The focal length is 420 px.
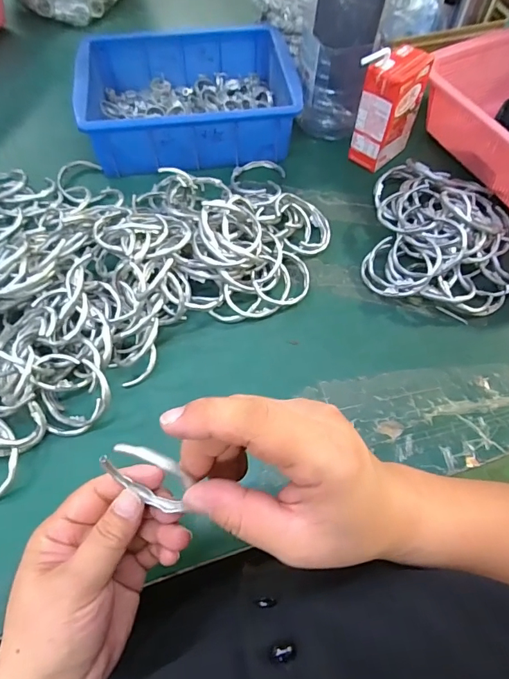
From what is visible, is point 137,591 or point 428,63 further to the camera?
point 428,63

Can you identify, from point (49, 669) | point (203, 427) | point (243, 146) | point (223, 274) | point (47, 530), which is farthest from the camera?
point (243, 146)

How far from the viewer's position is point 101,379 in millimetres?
326

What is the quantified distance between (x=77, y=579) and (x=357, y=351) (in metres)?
0.28

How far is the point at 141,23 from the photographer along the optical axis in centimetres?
68.4

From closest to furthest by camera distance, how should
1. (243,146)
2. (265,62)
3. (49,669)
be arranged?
(49,669), (243,146), (265,62)

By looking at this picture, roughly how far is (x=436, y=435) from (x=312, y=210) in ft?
0.84

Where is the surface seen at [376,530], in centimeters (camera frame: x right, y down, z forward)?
(5.4, 8.5, 18.6)

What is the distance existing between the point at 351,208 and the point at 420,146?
0.14m

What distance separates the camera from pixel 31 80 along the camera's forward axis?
0.61 metres

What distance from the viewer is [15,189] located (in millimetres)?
460

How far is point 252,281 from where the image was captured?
0.40m

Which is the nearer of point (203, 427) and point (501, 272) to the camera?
point (203, 427)

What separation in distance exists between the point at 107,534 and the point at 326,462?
131mm

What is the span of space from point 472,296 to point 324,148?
0.27 m

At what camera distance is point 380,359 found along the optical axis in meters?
0.38

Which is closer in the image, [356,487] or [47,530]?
[356,487]

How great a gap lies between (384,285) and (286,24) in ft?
1.21

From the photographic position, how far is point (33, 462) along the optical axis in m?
0.34

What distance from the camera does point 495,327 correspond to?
1.326 feet

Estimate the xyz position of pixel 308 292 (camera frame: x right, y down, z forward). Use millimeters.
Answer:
(54, -47, 416)

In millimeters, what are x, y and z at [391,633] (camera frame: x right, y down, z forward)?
(58, 124, 177)

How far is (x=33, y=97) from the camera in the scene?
596 millimetres
